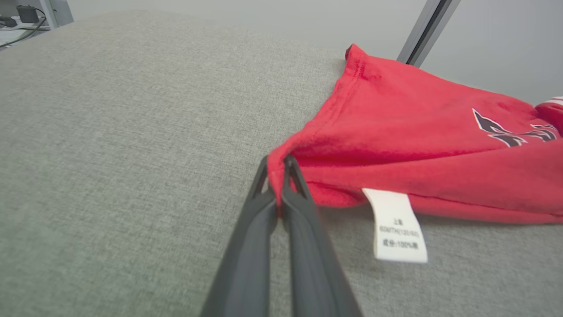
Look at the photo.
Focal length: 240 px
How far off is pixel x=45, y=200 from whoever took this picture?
Around 12.5 centimetres.
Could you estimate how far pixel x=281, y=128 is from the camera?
I'd estimate 18.7 centimetres.
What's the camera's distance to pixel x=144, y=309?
Roughly 10.3 centimetres.
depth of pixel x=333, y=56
The depth is 31.9 centimetres.
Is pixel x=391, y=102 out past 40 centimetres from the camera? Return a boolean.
false
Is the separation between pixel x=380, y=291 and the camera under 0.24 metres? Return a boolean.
true
